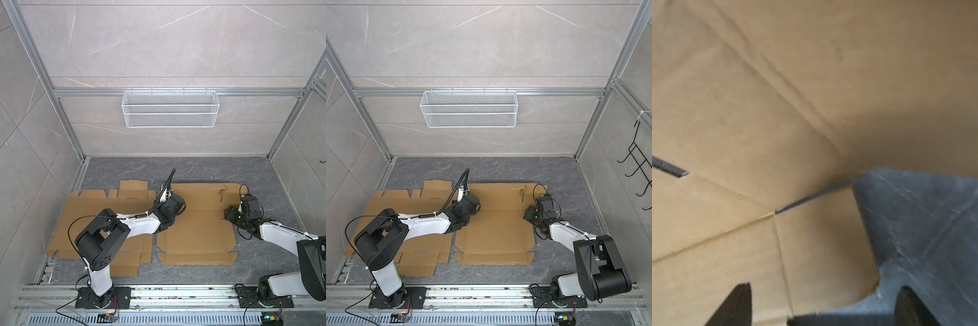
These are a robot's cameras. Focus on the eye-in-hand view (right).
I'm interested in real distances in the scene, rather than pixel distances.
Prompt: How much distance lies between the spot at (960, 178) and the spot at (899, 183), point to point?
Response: 24 mm

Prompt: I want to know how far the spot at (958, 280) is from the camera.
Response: 105 mm

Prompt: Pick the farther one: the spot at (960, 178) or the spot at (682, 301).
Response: the spot at (682, 301)

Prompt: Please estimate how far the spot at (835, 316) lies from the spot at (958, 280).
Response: 56 mm

